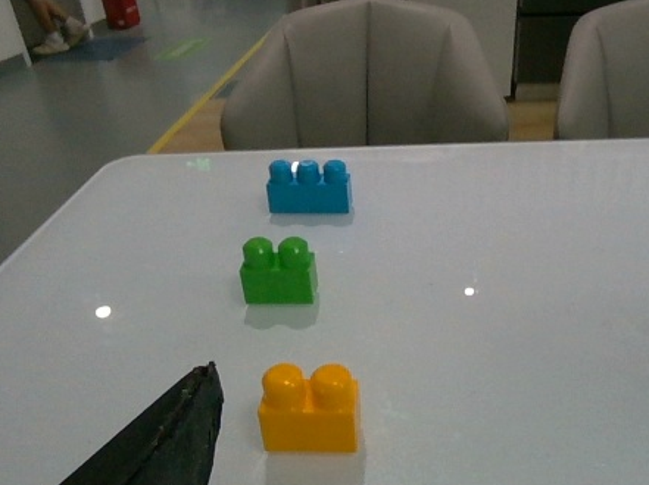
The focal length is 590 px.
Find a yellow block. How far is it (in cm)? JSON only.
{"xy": [309, 407], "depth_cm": 38.8}
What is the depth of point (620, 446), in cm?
40.0
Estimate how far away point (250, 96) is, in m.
1.008
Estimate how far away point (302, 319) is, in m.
0.535
